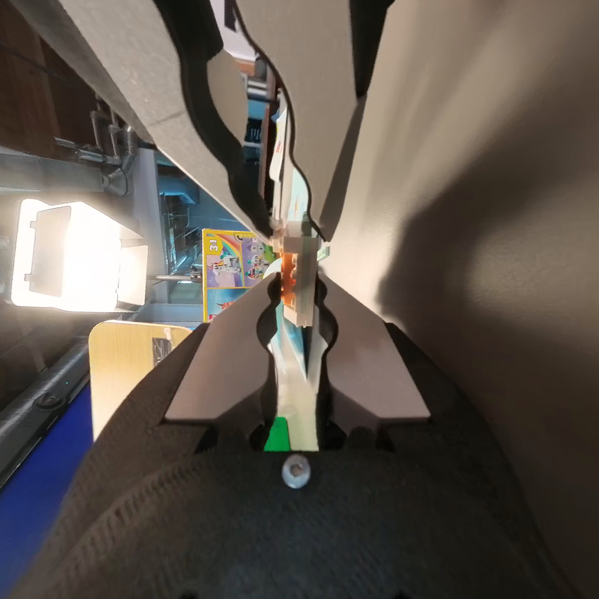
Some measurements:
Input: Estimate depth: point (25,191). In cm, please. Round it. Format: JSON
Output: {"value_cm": 236}
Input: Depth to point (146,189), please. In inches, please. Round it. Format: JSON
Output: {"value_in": 177}
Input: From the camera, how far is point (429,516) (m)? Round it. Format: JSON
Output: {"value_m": 0.04}
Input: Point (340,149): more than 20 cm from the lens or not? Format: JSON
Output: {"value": false}
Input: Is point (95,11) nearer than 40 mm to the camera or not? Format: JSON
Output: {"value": false}
